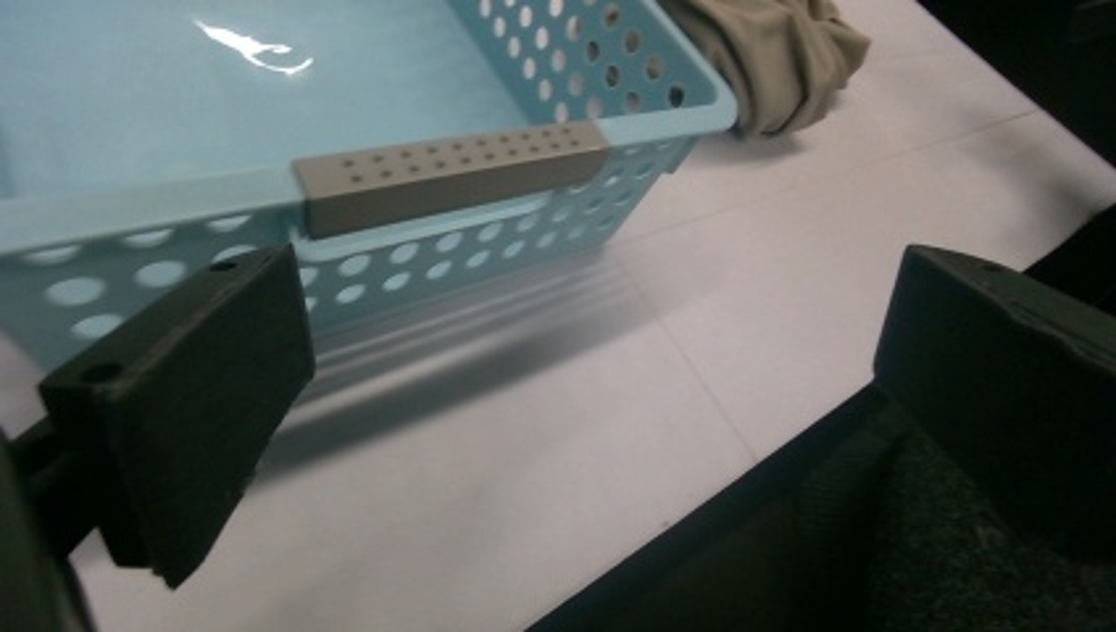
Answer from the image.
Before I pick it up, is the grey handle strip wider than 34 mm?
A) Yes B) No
B) No
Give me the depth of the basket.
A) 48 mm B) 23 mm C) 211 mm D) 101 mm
C) 211 mm
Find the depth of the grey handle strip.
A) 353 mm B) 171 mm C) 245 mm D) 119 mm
D) 119 mm
